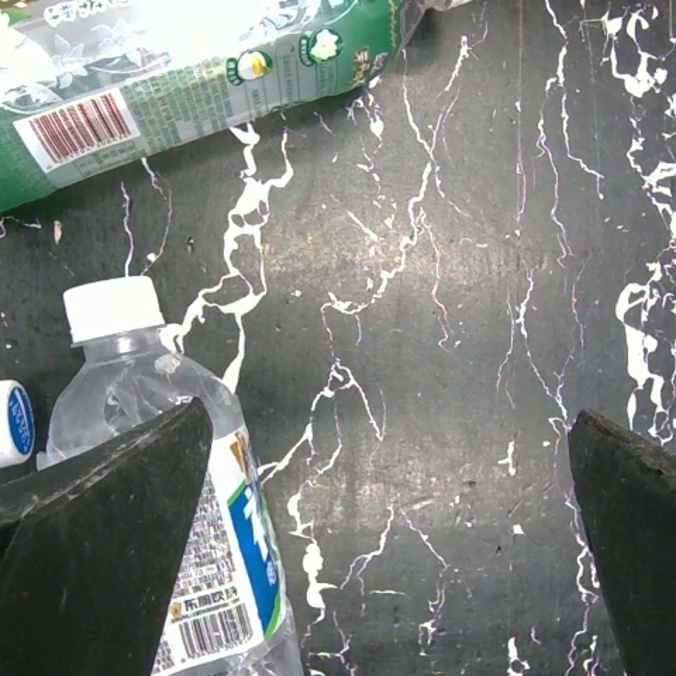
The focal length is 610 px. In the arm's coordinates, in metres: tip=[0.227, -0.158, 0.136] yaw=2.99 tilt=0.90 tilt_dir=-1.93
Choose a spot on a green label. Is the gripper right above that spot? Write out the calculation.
Green label: pixel (13, 99)
Going straight down, the gripper lands at: (324, 387)
Error right in the picture ≈ -0.102 m
Error up in the picture ≈ 0.094 m
Picture right, in the arm's axes = (cos(yaw), sin(yaw)) = (cos(2.99), sin(2.99)) = (-0.989, 0.151)
Picture up, in the arm's axes = (-sin(yaw), cos(yaw)) = (-0.151, -0.989)
Move = error right × picture right + error up × picture up = -0.102 × (-0.989, 0.151) + 0.094 × (-0.151, -0.989) = (0.087, -0.108) m
New position = tip + move = (0.227, -0.158) + (0.087, -0.108) = (0.314, -0.266) m
Distance to move = √(0.087² + (-0.108)²) = 0.139 m
Lined up (within 0.02 m)? 0.139 ≥ 0.02, so no
